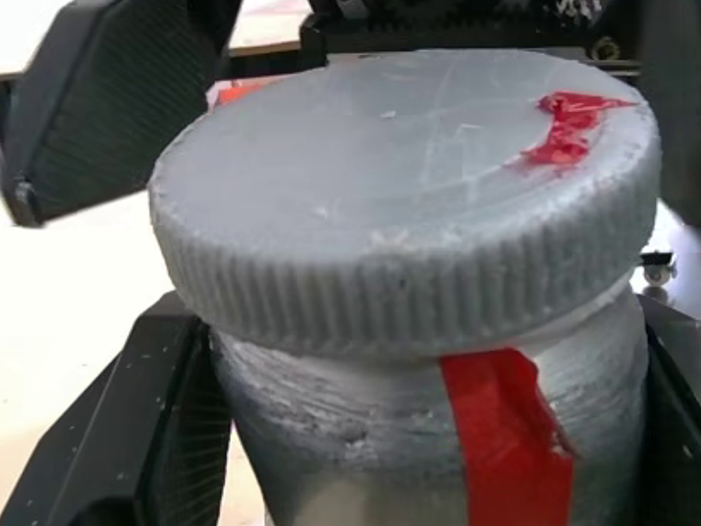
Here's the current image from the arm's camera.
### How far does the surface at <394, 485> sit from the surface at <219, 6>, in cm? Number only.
9.0

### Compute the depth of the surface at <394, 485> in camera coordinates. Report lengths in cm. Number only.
6.2

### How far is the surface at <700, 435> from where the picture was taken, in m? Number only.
0.063

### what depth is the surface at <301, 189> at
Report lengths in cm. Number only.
6.3

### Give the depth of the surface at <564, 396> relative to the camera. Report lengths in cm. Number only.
6.1

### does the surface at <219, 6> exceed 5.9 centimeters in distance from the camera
Yes.

